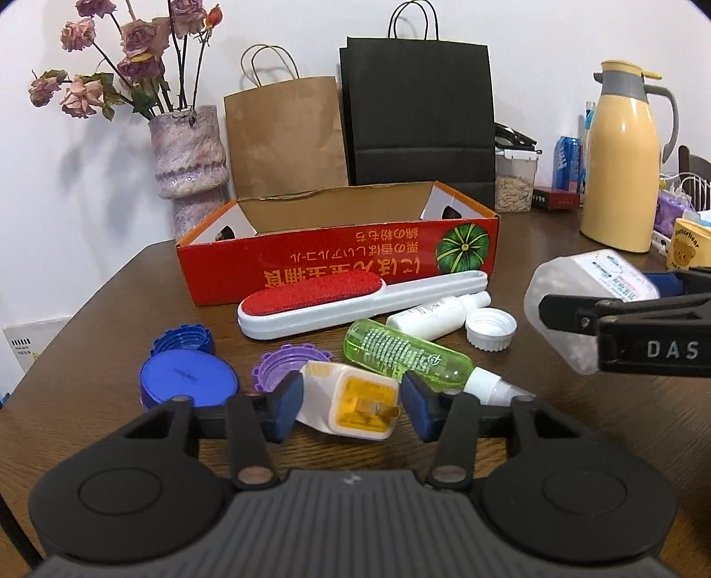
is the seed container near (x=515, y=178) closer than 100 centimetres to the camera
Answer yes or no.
Yes.

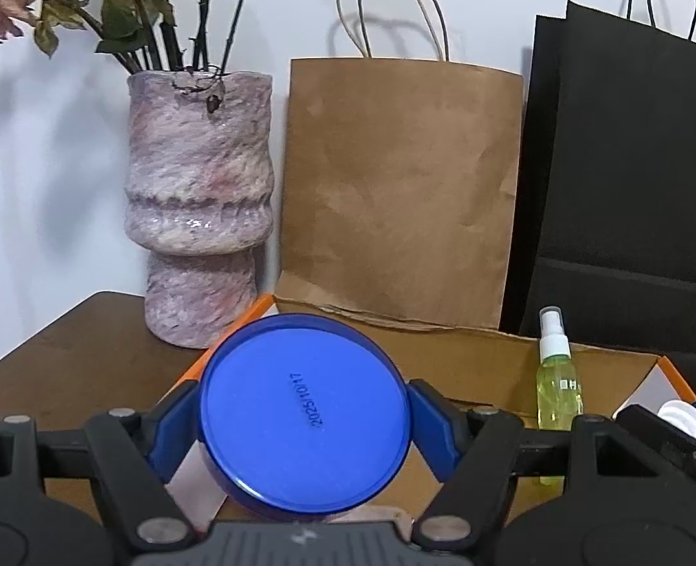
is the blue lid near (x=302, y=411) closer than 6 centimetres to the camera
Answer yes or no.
No.

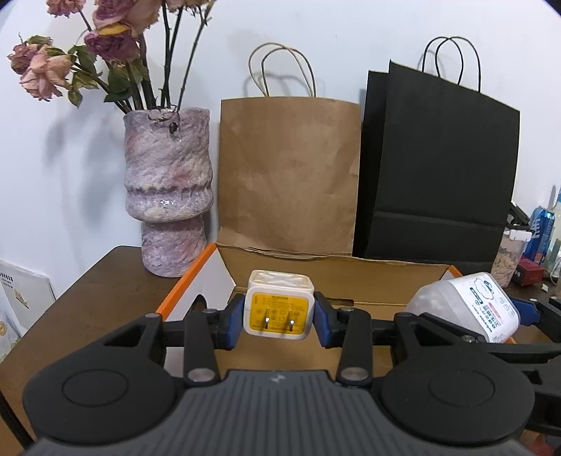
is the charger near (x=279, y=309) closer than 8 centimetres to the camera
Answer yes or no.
No.

